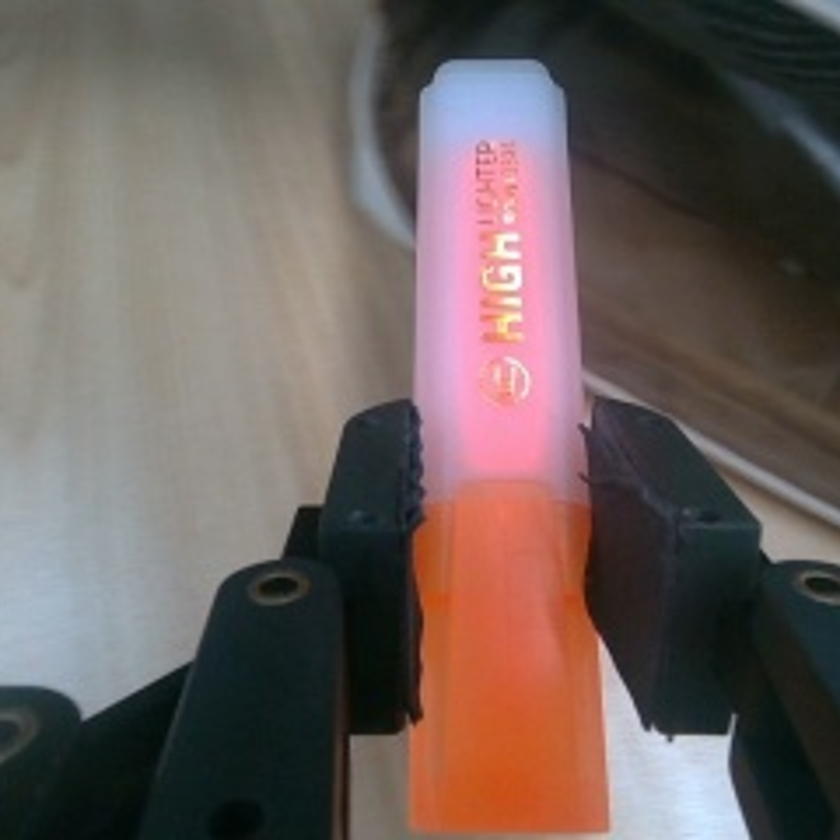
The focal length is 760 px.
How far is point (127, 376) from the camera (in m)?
0.166
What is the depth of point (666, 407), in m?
0.153
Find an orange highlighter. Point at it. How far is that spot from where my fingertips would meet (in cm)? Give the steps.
Where the fingertips would meet: pixel (496, 463), depth ≈ 11.2 cm
Orange highlighter: pixel (505, 736), depth ≈ 7.5 cm
Forward = object depth − fingertip depth = 7.5 − 11.2 = -3.7 cm
Right of the fingertips ≈ -0.2 cm
Down from the fingertips ≈ 2.5 cm
Distance = √(forward² + right² + down²) = √((-3.7)² + (-0.2)² + 2.5²) = 4.5 cm
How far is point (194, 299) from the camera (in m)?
0.174
